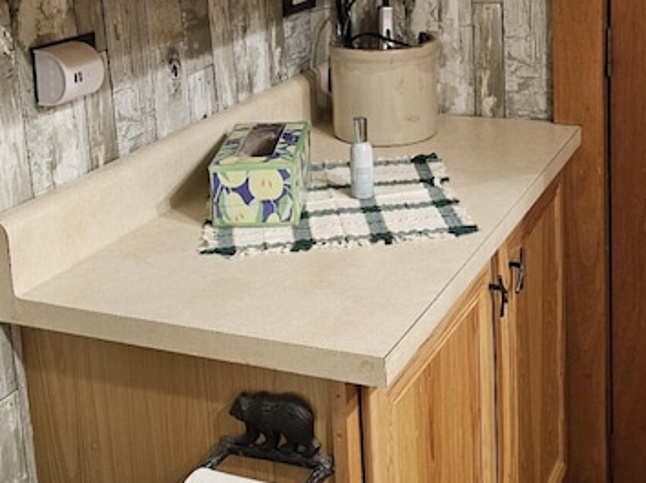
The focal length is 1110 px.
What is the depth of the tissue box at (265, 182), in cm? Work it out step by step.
Edge pixels: (259, 122), (259, 228)
Actual size ~ 16.5 cm
Size in pixels = 228 - 122 = 106 px
Depth = focal length * actual size / size in pixels = 1110 * 16.5 / 106 = 172.8 cm
